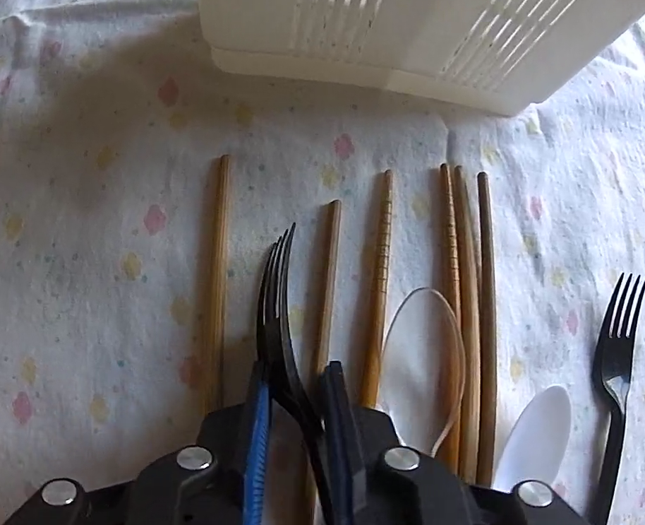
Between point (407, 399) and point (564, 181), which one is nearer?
point (407, 399)

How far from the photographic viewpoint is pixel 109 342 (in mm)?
123

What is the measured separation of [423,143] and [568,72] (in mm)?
64

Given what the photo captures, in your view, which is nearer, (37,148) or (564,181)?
(37,148)

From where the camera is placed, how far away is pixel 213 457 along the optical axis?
0.254 ft

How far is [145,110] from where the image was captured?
0.460 feet

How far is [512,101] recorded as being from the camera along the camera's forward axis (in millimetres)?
155

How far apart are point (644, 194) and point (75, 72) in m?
0.271

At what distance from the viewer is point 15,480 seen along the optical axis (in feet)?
0.348

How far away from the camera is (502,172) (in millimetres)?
161

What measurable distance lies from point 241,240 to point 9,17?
0.523 ft

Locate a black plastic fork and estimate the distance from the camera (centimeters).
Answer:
(281, 302), 13.3 centimeters

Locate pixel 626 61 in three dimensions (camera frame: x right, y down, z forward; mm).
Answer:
(193, -126, 202)

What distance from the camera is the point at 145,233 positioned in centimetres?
13.2

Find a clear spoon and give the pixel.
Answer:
[423,359]

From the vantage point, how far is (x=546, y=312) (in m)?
0.153

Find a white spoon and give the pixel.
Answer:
(535, 437)

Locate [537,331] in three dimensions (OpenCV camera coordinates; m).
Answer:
(0.083, 0.026, 0.151)

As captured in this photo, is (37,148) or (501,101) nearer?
(37,148)

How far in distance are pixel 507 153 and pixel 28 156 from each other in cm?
18.6
